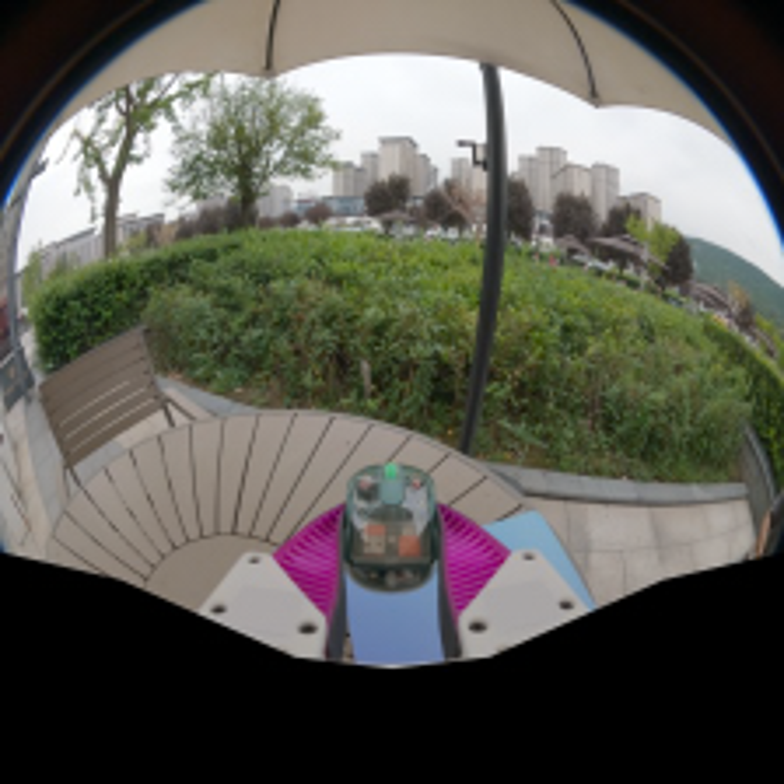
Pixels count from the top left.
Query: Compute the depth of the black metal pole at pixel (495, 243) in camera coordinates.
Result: Roughly 63.8 cm.
